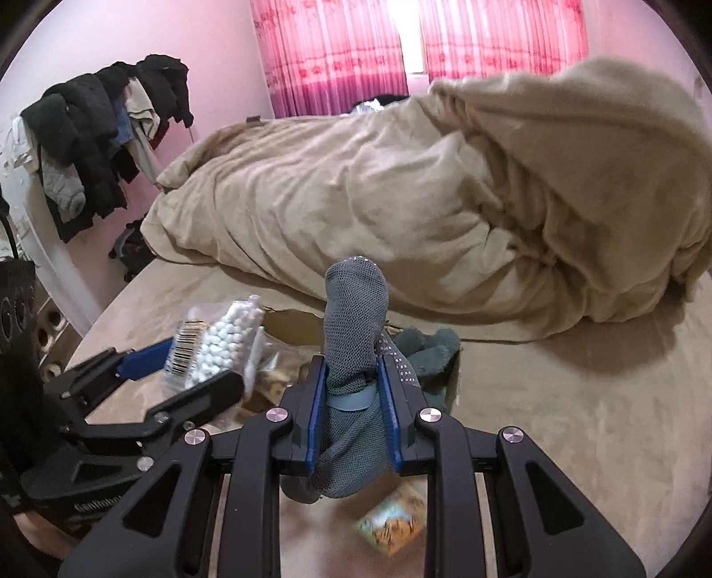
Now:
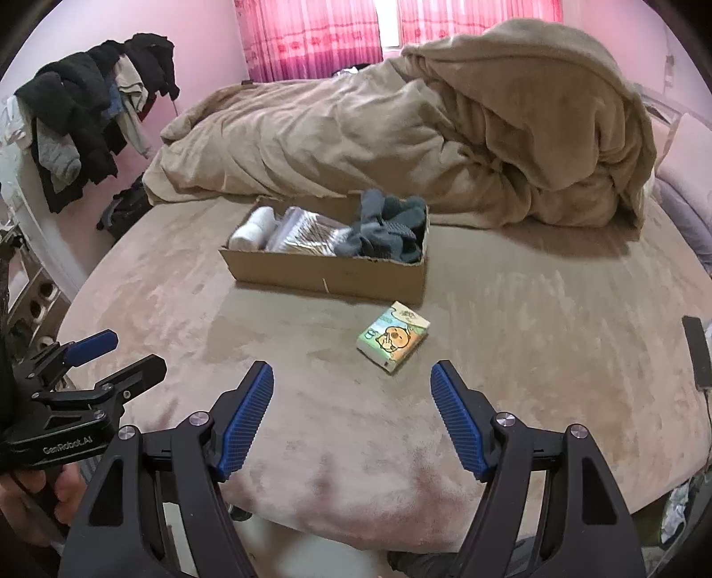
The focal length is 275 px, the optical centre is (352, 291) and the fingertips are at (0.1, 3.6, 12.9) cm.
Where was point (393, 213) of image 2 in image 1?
[409, 350]
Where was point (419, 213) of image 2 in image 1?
[443, 353]
